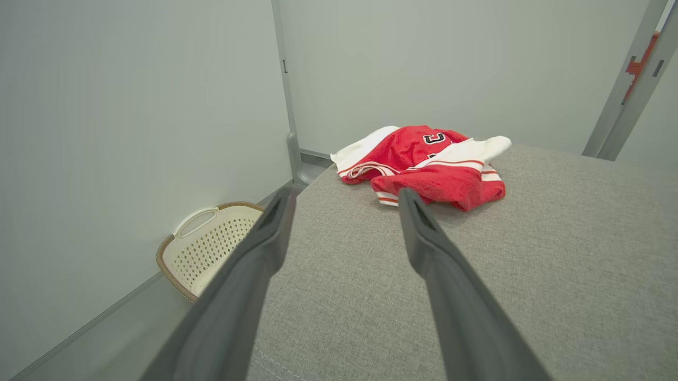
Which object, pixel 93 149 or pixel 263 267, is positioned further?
pixel 93 149

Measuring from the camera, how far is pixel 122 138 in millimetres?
454

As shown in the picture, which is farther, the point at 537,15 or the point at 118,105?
the point at 537,15

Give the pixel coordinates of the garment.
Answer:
(424, 164)

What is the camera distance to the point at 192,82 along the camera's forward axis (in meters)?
0.526

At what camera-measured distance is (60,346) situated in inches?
17.85

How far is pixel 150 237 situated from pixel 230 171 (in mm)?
229

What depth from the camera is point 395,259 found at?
250mm

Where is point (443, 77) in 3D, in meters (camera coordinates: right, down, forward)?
(0.296, -0.295, 0.725)

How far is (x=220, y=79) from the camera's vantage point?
57.3 centimetres

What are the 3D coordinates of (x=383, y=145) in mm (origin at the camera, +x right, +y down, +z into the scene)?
(65, -52, 371)

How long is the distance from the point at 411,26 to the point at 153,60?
624 mm

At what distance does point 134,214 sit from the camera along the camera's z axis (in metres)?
0.506

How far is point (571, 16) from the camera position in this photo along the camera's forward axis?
1.778 feet

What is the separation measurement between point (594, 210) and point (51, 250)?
31.01 inches

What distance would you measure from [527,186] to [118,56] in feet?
2.147

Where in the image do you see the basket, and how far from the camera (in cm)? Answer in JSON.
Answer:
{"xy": [206, 244], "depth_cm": 65.4}

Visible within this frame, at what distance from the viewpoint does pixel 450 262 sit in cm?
7.1

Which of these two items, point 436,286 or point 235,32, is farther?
point 235,32
